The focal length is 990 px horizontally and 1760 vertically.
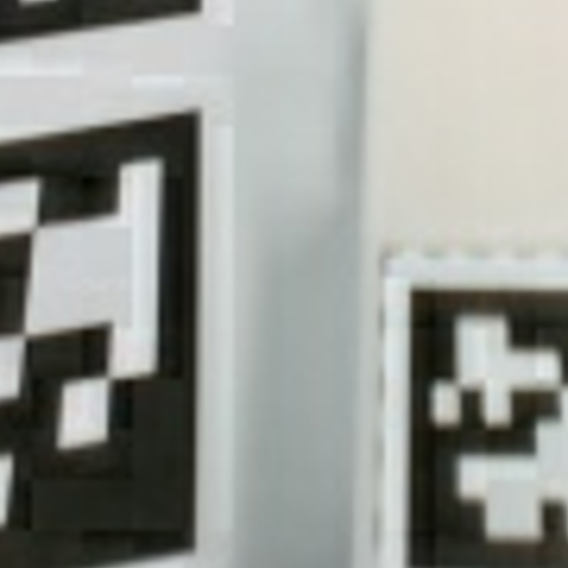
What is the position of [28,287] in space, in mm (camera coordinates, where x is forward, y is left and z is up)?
(149, 36, 0)

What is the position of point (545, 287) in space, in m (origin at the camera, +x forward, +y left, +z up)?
(0.099, -0.027, 0.000)

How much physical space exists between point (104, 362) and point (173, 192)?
0.067 feet

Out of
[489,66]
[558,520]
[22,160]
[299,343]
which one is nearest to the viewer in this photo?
[558,520]

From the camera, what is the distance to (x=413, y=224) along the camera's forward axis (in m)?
0.104

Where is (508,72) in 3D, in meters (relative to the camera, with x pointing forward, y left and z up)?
(0.112, -0.026, 0.014)

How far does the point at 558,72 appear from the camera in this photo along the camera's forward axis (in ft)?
0.365

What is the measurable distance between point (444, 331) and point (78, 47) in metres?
0.090

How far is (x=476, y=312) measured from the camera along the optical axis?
9.9 cm

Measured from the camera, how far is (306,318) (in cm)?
14.1

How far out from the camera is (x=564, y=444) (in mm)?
91

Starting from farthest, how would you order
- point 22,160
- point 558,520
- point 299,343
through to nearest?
point 22,160
point 299,343
point 558,520

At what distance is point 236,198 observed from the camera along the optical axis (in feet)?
0.499

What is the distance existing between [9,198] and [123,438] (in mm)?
34

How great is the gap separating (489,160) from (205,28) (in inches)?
2.87

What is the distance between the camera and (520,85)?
0.111m

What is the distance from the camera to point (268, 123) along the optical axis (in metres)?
0.158

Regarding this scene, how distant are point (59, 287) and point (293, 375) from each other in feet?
0.117

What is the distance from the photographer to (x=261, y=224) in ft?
0.489

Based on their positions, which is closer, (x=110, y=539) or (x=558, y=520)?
(x=558, y=520)

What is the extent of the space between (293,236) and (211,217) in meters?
0.013

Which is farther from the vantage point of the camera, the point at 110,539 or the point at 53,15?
the point at 53,15

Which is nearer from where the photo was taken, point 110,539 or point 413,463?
point 413,463
